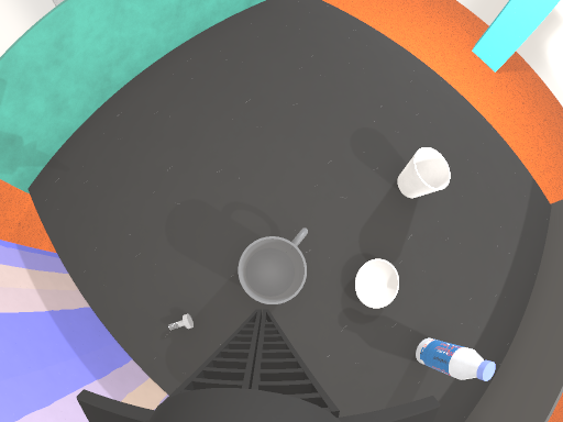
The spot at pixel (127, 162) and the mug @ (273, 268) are 354 millimeters apart.
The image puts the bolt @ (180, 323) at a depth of 359 millimeters.
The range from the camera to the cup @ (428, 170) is 440 millimeters.
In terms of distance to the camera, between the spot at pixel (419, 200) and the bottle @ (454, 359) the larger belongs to the spot at pixel (419, 200).
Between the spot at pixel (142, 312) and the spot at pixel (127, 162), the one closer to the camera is the spot at pixel (142, 312).
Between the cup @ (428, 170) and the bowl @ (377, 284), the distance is 241 millimeters.
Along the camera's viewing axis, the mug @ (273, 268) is 407 millimeters out.
